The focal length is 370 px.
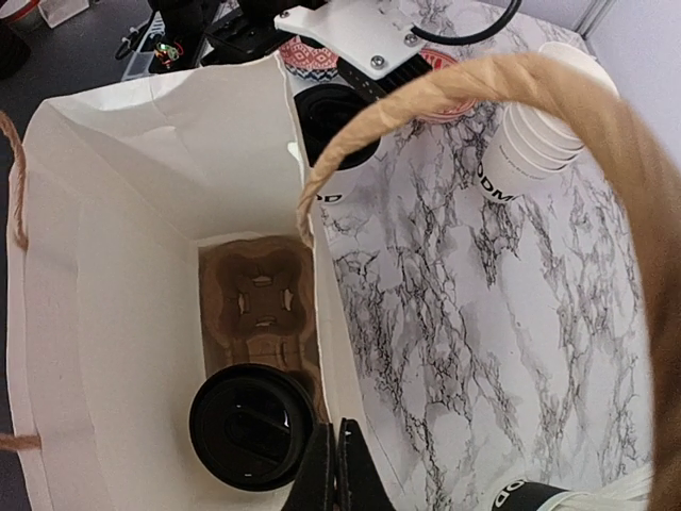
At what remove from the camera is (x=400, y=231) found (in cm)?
39.8

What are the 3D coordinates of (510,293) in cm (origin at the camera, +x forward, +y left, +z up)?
(38.5, -20.3, -4.6)

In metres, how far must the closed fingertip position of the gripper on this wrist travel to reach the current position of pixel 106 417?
0.148

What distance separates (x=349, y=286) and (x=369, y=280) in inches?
0.88

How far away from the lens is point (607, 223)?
1.386 feet

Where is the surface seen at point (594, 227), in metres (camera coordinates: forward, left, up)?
(0.419, -0.363, 0.036)

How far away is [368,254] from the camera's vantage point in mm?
388

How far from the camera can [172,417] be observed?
226 mm

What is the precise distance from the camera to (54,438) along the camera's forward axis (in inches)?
4.75

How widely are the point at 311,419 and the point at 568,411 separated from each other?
1.099 ft

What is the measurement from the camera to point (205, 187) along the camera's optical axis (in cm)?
23.4

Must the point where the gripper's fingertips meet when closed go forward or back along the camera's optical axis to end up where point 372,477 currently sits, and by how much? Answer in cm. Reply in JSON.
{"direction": "back", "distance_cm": 2.7}

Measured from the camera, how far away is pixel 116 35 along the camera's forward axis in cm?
47.9

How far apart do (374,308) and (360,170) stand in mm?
158

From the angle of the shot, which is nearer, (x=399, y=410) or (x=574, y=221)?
(x=399, y=410)

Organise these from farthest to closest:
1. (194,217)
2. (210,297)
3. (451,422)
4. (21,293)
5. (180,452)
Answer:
(451,422) → (210,297) → (194,217) → (180,452) → (21,293)

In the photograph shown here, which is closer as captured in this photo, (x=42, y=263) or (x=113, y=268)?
(x=42, y=263)

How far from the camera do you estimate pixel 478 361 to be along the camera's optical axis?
36.1 cm

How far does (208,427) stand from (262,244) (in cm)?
16.7

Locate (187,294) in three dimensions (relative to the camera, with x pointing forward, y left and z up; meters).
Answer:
(0.287, 0.119, -0.034)

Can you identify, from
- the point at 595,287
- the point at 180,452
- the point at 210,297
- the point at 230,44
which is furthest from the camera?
the point at 595,287

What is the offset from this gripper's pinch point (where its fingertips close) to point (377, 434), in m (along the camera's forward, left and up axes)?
(0.241, -0.044, -0.129)

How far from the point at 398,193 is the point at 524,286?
18.5 centimetres

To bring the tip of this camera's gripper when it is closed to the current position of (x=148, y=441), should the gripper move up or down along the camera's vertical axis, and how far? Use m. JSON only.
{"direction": "down", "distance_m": 0.067}

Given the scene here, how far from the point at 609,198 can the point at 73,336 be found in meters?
0.626

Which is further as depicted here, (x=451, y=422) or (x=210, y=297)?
(x=451, y=422)

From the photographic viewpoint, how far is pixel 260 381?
0.714ft
